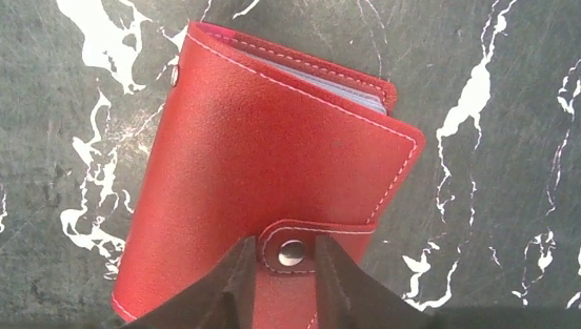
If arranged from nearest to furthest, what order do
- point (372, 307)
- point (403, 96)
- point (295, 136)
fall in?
point (372, 307), point (295, 136), point (403, 96)

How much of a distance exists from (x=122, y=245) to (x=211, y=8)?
0.306ft

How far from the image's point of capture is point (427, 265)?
19.0 cm

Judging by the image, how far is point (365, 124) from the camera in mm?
138

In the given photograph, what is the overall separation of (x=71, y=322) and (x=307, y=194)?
0.118 m

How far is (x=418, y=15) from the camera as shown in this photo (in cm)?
15.2

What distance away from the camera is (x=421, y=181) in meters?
0.175

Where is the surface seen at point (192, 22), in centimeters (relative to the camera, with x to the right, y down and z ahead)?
(-3.0, -4.4, 14.2)

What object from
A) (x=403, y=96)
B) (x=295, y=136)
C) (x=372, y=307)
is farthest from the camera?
(x=403, y=96)

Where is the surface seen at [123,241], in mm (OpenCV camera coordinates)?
(-64, 29, 173)

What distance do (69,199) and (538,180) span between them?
0.586 feet

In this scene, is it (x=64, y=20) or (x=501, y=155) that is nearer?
(x=64, y=20)

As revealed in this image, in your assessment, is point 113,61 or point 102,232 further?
point 102,232

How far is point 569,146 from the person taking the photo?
0.175m

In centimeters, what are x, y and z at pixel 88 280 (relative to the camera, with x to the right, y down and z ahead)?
(-8.0, 4.6, 17.7)

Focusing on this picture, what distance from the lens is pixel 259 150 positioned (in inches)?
5.40

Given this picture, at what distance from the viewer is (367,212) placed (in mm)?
148

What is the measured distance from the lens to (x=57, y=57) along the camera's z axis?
146 millimetres

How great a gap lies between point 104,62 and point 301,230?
8.3 cm

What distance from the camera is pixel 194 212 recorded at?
0.144 metres

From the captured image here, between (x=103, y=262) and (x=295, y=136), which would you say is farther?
(x=103, y=262)

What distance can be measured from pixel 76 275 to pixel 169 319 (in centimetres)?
11.8
